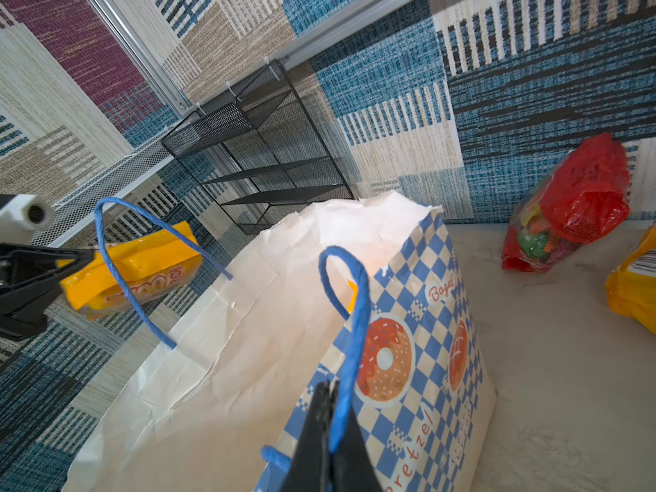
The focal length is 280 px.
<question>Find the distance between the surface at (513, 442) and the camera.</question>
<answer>Estimated at 0.299 metres.</answer>
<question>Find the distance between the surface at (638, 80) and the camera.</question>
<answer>Estimated at 0.319 metres.</answer>
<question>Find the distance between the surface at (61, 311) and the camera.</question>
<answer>Estimated at 0.586 metres.</answer>
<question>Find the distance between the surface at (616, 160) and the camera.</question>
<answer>Estimated at 0.322 metres.</answer>
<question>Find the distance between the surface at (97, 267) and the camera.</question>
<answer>Estimated at 0.282 metres.</answer>
